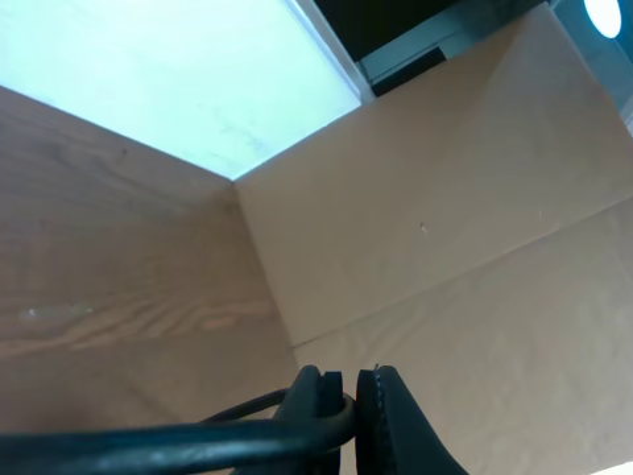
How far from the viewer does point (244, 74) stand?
71.9 centimetres

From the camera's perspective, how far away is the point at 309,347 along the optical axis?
91.7 cm

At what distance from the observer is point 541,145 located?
756 millimetres

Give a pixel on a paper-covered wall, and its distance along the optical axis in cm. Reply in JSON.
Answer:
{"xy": [520, 238], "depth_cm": 76.0}

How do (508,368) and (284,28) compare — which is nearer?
(284,28)

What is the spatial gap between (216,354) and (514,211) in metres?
0.581

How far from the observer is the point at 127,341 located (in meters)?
0.565

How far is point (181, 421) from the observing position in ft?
1.897

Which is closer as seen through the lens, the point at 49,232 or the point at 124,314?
the point at 49,232

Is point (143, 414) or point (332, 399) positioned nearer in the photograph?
point (332, 399)

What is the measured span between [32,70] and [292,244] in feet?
1.770

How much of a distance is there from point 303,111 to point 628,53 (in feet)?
8.747

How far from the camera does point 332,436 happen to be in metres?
0.068

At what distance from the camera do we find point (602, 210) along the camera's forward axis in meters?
0.711

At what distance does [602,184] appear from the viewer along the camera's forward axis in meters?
0.713

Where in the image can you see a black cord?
[189,433]

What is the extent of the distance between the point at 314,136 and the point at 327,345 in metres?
0.451

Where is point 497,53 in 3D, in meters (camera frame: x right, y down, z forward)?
(0.351, -0.356, 0.798)

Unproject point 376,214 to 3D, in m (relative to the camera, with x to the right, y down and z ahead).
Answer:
(0.125, -0.047, 0.876)
